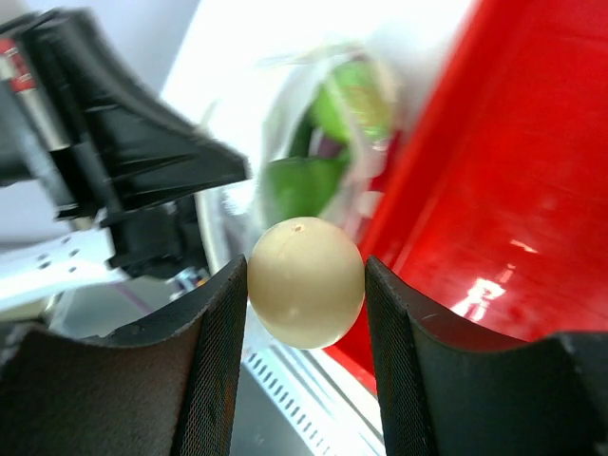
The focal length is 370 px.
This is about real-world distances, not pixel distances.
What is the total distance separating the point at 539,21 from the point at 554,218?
0.574 ft

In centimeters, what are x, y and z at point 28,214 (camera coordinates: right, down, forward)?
(-50.1, -2.9, 65.9)

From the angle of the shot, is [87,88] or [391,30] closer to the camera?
[87,88]

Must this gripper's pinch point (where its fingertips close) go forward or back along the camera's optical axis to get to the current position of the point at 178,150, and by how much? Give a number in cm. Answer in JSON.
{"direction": "forward", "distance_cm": 7.1}

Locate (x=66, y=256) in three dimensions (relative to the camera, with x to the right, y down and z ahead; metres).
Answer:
(-0.260, 0.029, 0.396)

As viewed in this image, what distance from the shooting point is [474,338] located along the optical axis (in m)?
0.073

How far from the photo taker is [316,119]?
37.5cm

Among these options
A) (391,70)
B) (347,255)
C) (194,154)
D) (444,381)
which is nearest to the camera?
(444,381)

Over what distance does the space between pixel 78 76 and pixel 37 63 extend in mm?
17

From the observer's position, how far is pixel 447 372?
0.062 m

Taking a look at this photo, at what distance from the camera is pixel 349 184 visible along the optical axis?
327 millimetres

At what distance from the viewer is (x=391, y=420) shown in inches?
4.15

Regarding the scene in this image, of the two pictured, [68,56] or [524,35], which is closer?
[68,56]

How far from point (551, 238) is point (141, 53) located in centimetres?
64.7

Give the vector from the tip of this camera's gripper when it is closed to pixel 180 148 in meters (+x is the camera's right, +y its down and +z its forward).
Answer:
(-0.075, -0.065, 0.070)

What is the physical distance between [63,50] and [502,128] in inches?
13.22

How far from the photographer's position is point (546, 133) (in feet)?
1.043

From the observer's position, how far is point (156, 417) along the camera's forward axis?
65mm

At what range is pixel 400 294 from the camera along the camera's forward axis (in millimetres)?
104

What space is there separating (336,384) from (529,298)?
22.3 centimetres

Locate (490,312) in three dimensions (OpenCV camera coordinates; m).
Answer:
(0.167, 0.075, 0.337)

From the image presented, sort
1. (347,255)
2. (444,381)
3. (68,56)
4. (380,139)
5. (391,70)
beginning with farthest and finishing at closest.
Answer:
1. (391,70)
2. (380,139)
3. (68,56)
4. (347,255)
5. (444,381)

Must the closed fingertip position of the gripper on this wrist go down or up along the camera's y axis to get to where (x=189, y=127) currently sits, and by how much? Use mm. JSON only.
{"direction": "up", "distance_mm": 80}

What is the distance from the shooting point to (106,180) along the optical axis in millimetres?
208

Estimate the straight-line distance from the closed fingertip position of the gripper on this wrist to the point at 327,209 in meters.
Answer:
0.182

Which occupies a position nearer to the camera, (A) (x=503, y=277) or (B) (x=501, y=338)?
(B) (x=501, y=338)

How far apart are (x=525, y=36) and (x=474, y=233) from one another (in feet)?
0.596
